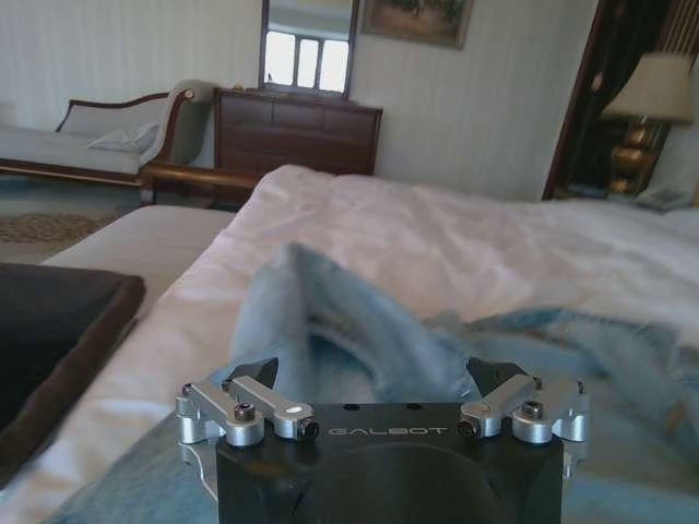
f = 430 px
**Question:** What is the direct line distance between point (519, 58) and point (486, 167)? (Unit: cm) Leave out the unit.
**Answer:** 86.8

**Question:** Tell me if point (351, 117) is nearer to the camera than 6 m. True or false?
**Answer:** True

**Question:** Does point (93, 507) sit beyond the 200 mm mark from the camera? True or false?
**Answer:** True

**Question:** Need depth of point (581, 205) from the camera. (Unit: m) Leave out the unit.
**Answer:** 1.593

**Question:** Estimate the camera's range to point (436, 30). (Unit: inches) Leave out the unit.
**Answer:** 128.8

